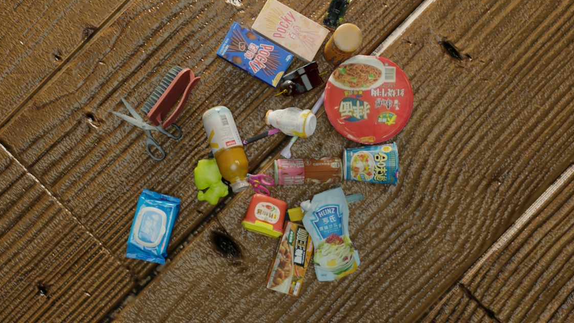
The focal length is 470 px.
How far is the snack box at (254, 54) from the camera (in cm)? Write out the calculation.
Edge pixels: (224, 38), (285, 72)
Actual size parallel to the image plane ≈ 15.8 cm
Size in the image = √((285 - 224)² + (72 - 38)²) = 70 px
Depth = focal length · actual size / size in the image = 470 · 15.8 / 70 = 106.1 cm
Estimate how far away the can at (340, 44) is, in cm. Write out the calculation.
Edge pixels: (358, 26), (327, 61)
Actual size parallel to the image plane ≈ 9.8 cm
Size in the image = √((358 - 327)² + (61 - 26)²) = 47 px
Depth = focal length · actual size / size in the image = 470 · 9.8 / 47 = 98.0 cm
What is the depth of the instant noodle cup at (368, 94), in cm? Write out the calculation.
Edge pixels: (324, 98), (414, 98)
Actual size parallel to the image plane ≈ 19.8 cm
Size in the image = 414 - 324 = 90 px
Depth = focal length · actual size / size in the image = 470 · 19.8 / 90 = 103.4 cm
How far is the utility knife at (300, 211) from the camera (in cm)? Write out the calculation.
Edge pixels: (285, 218), (360, 193)
Actual size parallel to the image plane ≈ 17.7 cm
Size in the image = √((360 - 285)² + (218 - 193)²) = 79 px
Depth = focal length · actual size / size in the image = 470 · 17.7 / 79 = 105.3 cm
